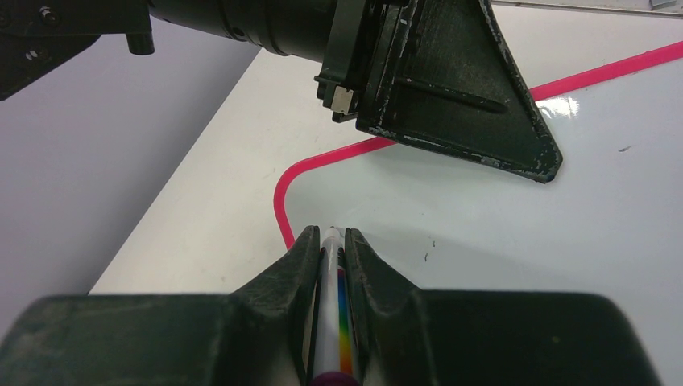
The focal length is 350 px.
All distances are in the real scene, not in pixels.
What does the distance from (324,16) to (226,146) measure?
1.421 feet

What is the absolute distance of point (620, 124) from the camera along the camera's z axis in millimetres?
141

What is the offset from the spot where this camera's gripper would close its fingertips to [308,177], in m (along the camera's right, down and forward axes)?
(-0.014, -0.026, 0.039)

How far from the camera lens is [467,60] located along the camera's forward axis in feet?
0.45

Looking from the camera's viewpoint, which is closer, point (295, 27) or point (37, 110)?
point (295, 27)

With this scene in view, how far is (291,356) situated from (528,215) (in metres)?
0.14

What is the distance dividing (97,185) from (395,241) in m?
0.54

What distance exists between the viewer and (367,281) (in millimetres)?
87

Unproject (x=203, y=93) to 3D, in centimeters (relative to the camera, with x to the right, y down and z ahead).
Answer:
(-23.5, -17.2, 60.4)

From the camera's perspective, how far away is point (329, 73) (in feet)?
0.43

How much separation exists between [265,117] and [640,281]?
469mm

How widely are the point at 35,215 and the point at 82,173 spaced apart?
85 mm

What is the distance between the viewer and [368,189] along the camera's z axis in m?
0.18

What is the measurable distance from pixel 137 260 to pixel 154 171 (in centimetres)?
15.6

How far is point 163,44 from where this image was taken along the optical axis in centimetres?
52.8

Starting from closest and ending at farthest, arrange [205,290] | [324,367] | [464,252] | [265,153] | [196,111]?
1. [324,367]
2. [464,252]
3. [205,290]
4. [265,153]
5. [196,111]

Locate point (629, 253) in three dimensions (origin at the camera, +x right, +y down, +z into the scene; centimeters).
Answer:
(12.7, 2.7, 15.1)

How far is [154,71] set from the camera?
1.755 feet

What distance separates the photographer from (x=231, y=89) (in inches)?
25.03

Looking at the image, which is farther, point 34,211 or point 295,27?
point 34,211

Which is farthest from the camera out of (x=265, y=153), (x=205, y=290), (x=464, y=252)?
(x=265, y=153)

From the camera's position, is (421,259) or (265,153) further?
(265,153)

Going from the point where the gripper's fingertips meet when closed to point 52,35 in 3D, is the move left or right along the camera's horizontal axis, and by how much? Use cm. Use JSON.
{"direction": "left", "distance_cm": 9.8}

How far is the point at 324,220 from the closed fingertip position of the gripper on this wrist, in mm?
44

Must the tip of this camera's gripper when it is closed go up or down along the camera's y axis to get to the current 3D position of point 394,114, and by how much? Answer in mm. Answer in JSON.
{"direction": "up", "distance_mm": 50}

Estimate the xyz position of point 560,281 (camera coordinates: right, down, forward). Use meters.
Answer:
(0.104, 0.042, 0.162)

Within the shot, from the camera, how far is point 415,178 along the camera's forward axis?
0.17 m
